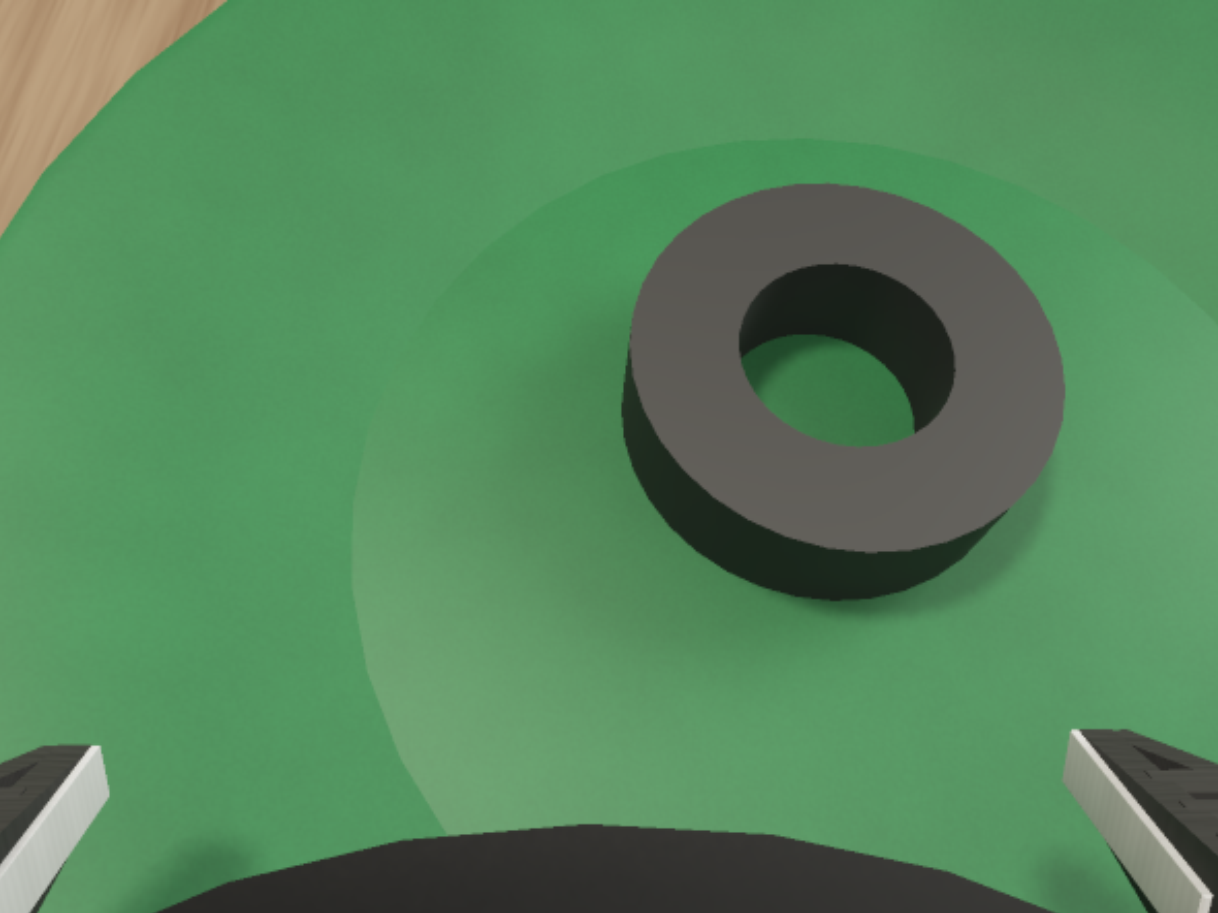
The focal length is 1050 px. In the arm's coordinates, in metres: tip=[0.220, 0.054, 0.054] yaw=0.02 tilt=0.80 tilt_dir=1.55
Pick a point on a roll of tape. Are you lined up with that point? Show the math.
Roll of tape: at (880, 306)
Spot straight below the gripper: (575, 820)
Error right in the image: about 0.049 m
Error up in the image: about 0.077 m
Image right, in the arm's axes = (cos(yaw), sin(yaw)) = (cos(0.02), sin(0.02)) = (1.000, 0.020)
Image up, in the arm's axes = (-sin(yaw), cos(yaw)) = (-0.020, 1.000)
Move = error right * image right + error up * image up = 0.049 * (1.000, 0.020) + 0.077 * (-0.020, 1.000) = (0.047, 0.078) m
Goal = tip + move = (0.220, 0.054) + (0.047, 0.078) = (0.267, 0.132) m
Length of the move = sqrt(0.047^2 + 0.078^2) = 0.091 m
Lined up (within 0.02 m)? 0.091 >= 0.02, so no
